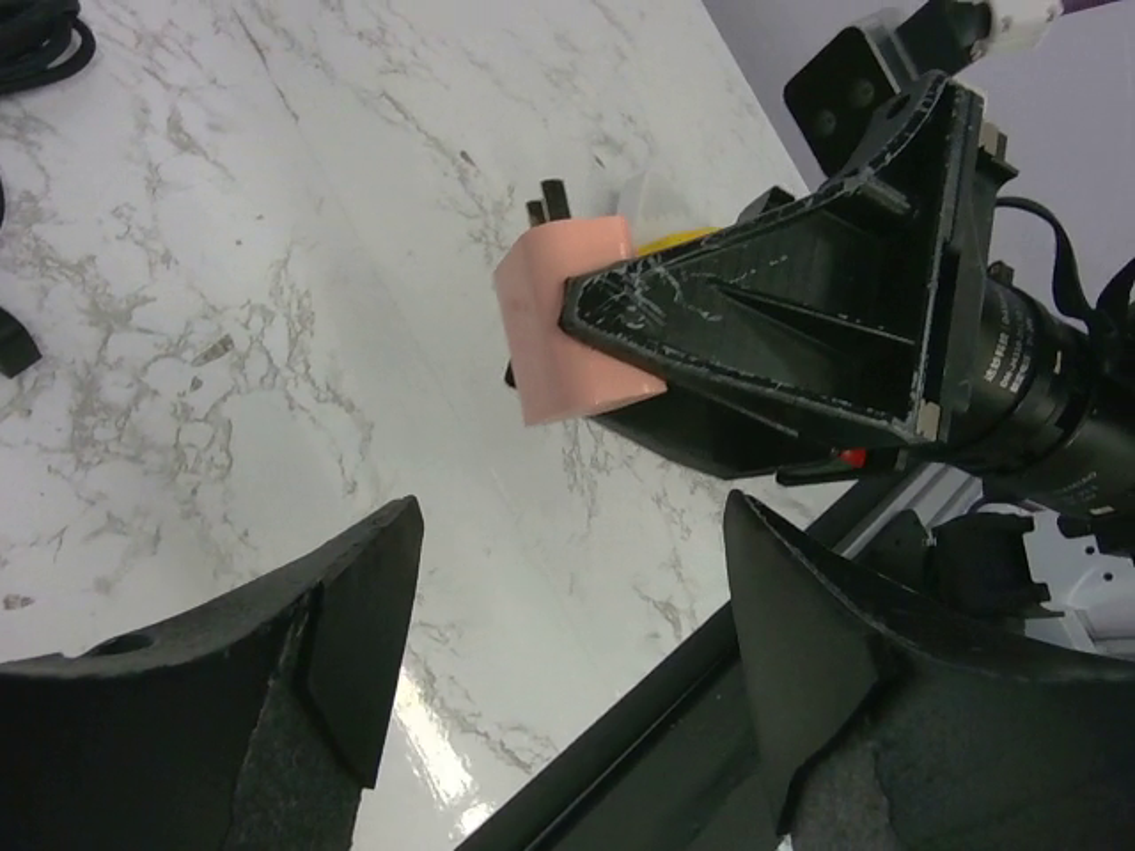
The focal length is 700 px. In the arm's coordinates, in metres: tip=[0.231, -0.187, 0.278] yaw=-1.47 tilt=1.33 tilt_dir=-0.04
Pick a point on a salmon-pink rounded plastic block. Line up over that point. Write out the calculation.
Salmon-pink rounded plastic block: pixel (564, 380)
Going straight down, the gripper lands at: (318, 640)
Error right in the picture ≈ -0.005 m (measured parallel to the ground, though from here the point appears right of the landing spot)
Error up in the picture ≈ 0.029 m
Picture right, in the arm's axes = (cos(yaw), sin(yaw)) = (cos(-1.47), sin(-1.47)) = (0.101, -0.995)
Picture up, in the arm's axes = (-sin(yaw), cos(yaw)) = (0.995, 0.101)
Move = error right · picture right + error up · picture up = -0.005 · (0.101, -0.995) + 0.029 · (0.995, 0.101) = (0.028, 0.008) m
New position = tip + move = (0.231, -0.187) + (0.028, 0.008) = (0.259, -0.179) m
Distance to move = √(0.028² + 0.008²) = 0.029 m
Lined up already (within 0.02 m)? 0.029 ≥ 0.02, so no
